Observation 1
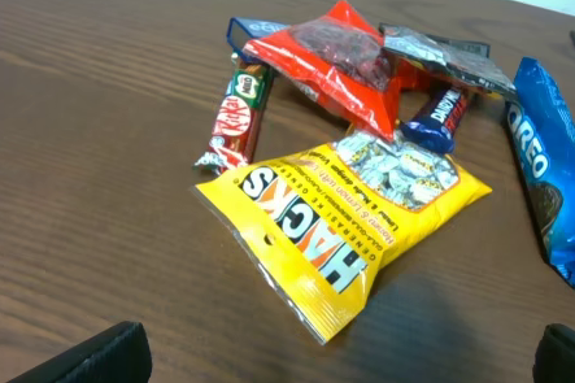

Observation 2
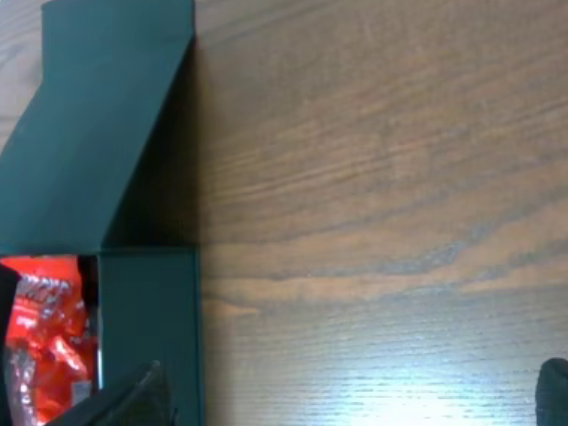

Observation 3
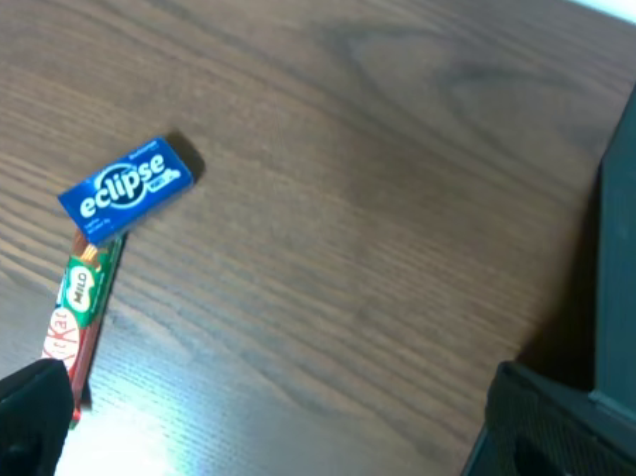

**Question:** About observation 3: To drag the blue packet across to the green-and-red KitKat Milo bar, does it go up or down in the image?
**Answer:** Down.

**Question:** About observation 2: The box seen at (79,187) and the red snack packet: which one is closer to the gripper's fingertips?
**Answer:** The box.

